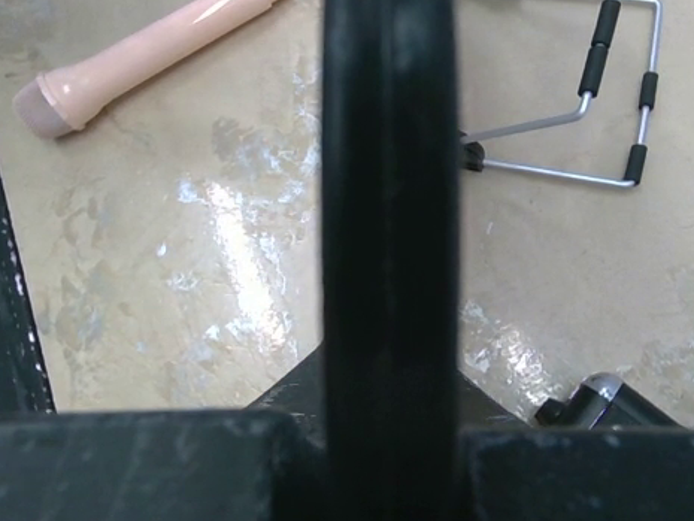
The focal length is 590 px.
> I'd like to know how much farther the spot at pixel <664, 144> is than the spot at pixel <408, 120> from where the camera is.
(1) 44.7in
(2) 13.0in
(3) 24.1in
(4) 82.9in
2
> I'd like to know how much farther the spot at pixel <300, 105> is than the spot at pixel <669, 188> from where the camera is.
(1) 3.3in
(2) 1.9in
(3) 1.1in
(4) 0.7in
1
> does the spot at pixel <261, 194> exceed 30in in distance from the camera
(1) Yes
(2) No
2
